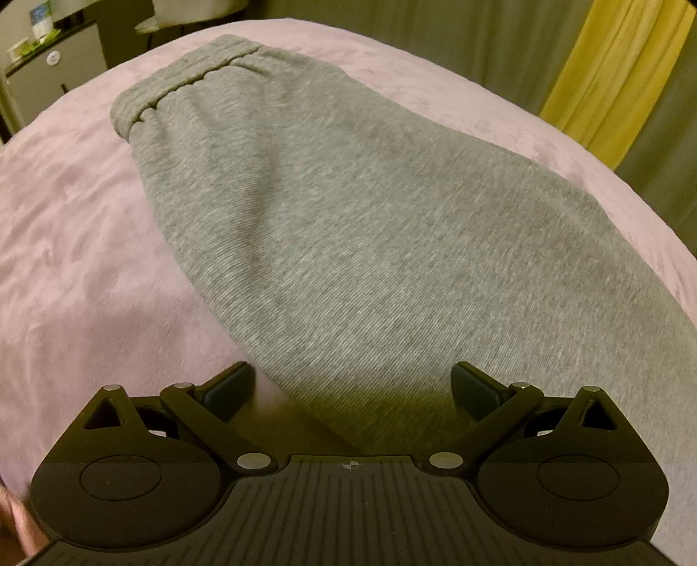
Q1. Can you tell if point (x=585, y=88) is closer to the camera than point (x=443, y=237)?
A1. no

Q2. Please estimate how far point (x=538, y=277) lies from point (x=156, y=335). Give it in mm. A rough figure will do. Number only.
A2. 220

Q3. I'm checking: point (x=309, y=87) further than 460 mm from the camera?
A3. no

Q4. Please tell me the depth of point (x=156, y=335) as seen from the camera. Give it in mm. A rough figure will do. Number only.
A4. 143

